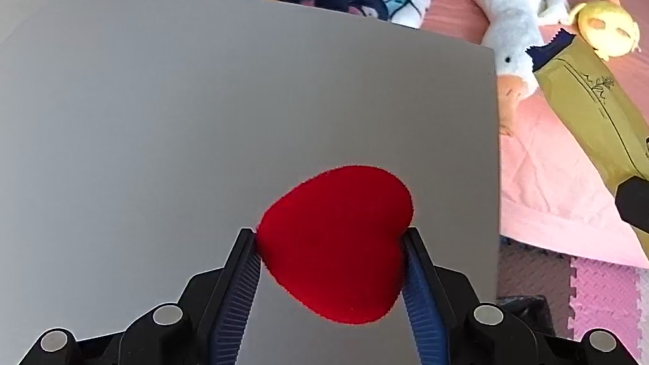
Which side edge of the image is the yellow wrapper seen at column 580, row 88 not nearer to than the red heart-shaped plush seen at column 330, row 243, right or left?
left

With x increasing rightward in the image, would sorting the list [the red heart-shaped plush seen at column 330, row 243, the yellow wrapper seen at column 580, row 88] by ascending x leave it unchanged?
yes

